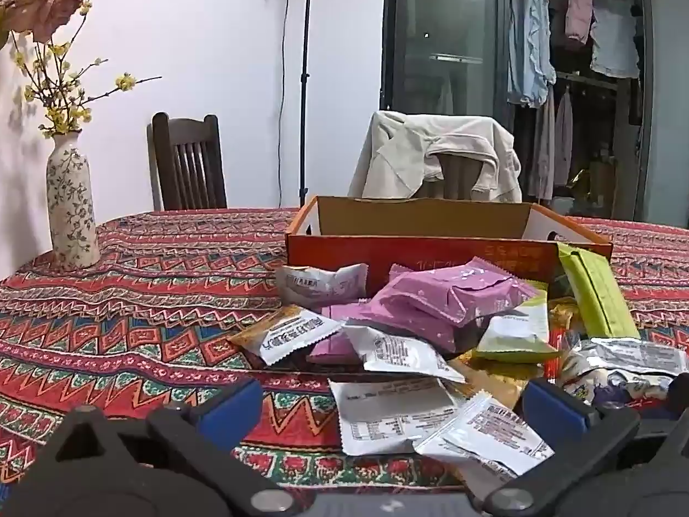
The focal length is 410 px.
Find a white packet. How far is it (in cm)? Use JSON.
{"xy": [383, 352], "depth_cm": 23.1}
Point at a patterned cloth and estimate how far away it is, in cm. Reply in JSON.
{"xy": [127, 335], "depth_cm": 29.8}
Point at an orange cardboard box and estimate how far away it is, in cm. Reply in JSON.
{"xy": [356, 225], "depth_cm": 57.9}
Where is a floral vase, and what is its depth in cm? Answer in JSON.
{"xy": [69, 191], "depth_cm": 41.0}
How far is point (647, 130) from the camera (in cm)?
213.5
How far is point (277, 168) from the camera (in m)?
1.862
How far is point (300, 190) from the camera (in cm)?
193.8
